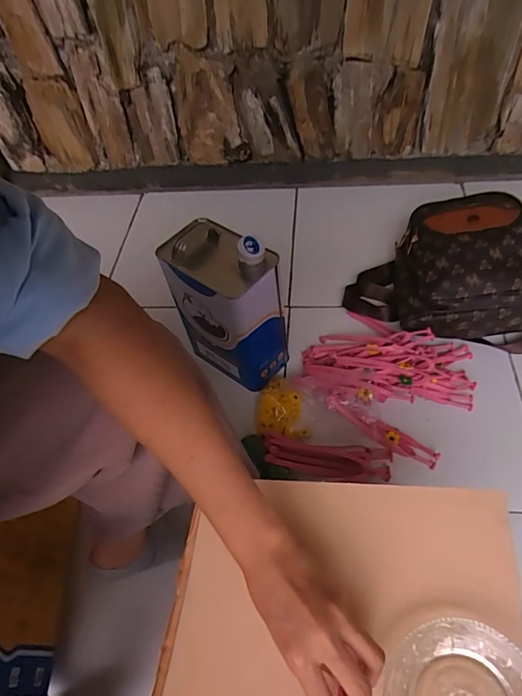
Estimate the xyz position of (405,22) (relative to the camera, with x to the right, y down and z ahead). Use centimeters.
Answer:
(25.8, -57.7, 80.4)

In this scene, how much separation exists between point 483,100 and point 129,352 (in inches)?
37.51

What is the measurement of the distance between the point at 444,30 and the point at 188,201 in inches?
25.04

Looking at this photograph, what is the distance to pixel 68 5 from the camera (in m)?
0.854

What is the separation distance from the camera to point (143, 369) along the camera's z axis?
28.1cm

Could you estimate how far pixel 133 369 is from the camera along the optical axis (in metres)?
0.280

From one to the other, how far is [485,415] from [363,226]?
1.866 feet

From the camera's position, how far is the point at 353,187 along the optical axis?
104.7cm

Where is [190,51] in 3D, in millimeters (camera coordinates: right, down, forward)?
(-133, -566, 882)

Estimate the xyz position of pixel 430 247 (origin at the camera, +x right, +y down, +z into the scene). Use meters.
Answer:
(0.284, -0.167, 0.732)

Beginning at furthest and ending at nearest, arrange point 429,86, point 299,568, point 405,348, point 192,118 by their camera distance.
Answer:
1. point 192,118
2. point 429,86
3. point 405,348
4. point 299,568

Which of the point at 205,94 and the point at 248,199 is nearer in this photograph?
the point at 205,94

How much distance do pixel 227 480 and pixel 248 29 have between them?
87.5 cm

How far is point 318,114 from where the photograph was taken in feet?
3.131

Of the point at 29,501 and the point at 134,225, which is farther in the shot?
the point at 134,225

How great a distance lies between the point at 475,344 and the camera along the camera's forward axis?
76.0 cm

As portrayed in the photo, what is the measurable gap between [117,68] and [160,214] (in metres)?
0.318

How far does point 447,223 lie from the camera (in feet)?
2.480

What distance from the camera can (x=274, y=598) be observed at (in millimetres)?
308

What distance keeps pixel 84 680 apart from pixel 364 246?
38.60 inches

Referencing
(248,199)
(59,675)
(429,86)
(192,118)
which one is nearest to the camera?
(59,675)

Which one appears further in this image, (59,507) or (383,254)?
(383,254)

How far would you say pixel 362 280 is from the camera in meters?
0.855
